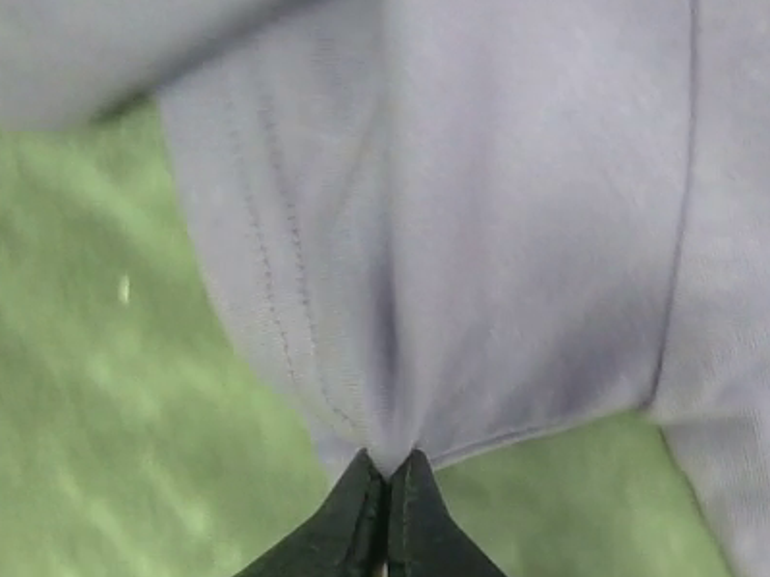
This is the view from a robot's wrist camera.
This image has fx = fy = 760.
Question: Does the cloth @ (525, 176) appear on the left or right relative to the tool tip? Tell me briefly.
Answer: From the hand's current position, the cloth @ (525, 176) is to the right.

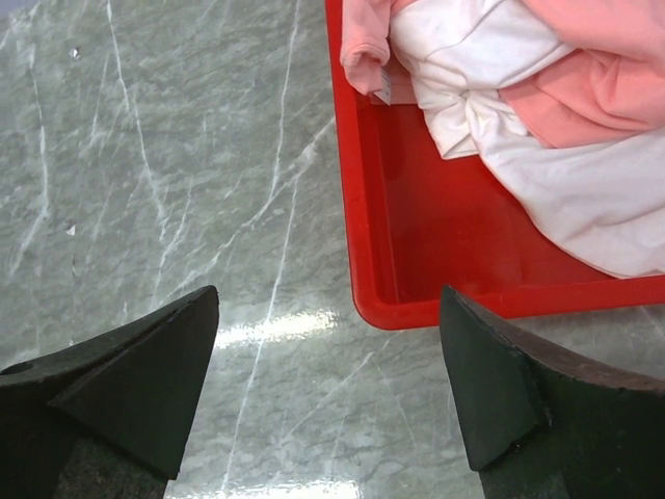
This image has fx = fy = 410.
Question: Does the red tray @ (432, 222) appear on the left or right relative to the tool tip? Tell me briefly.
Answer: From the hand's current position, the red tray @ (432, 222) is to the right.

